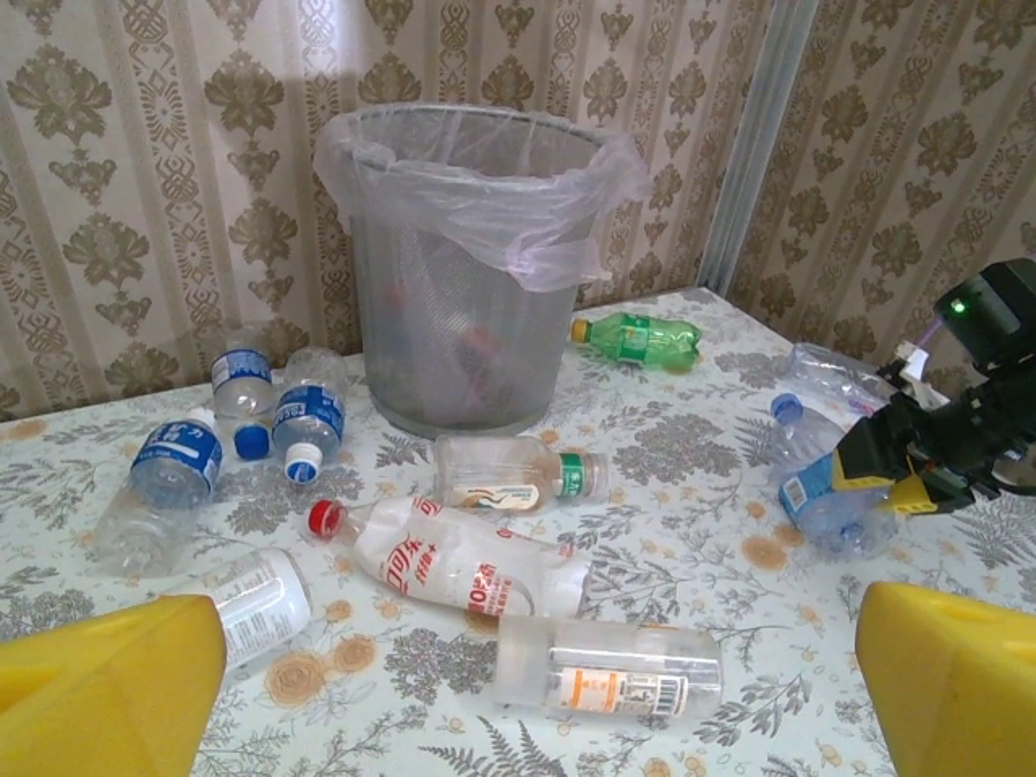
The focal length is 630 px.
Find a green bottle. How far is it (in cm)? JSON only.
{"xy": [645, 340], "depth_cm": 78.3}
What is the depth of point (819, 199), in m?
0.892
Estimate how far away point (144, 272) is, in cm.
61.1
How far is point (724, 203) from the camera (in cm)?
99.8
